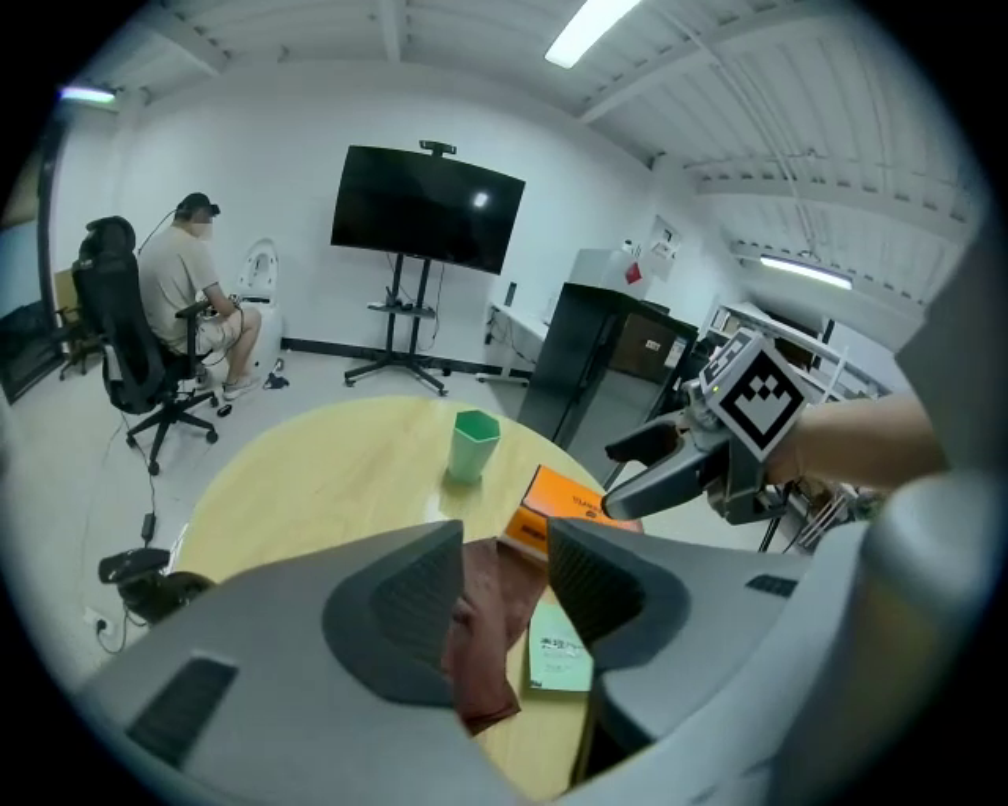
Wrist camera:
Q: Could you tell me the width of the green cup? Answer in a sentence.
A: The real width of the green cup is roughly 61 mm.
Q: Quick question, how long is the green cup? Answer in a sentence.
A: Measured end to end, the green cup is approximately 123 mm.
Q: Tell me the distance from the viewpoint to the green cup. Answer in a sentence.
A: The distance from the camera to the green cup comes out to 366 mm.
